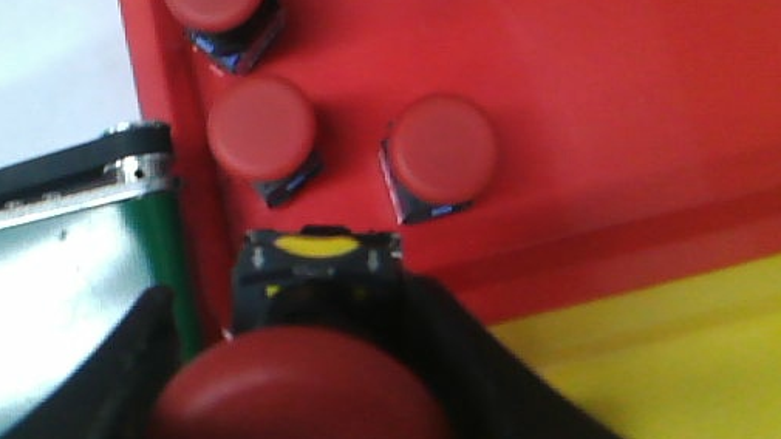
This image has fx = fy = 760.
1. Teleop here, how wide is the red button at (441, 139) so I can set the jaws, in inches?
1.4
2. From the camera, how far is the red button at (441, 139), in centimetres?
26.0
